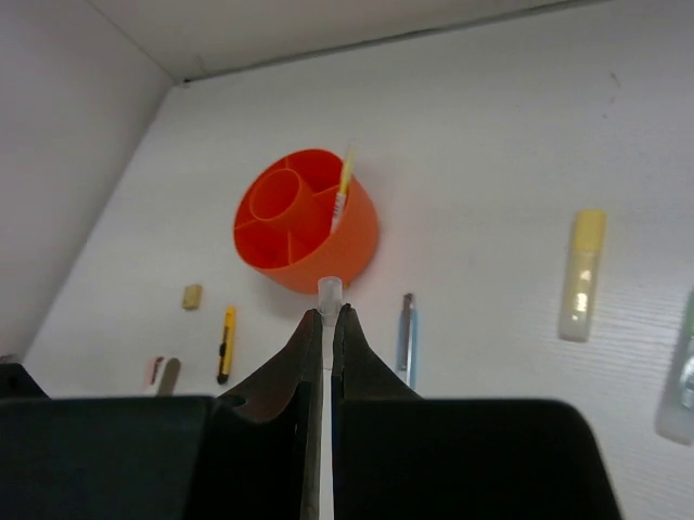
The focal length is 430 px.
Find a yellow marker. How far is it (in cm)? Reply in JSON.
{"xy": [589, 230], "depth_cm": 37.6}
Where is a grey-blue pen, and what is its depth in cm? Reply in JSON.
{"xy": [406, 360], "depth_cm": 41.5}
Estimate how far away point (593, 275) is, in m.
0.364
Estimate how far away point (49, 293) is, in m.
0.789
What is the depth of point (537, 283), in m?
0.393
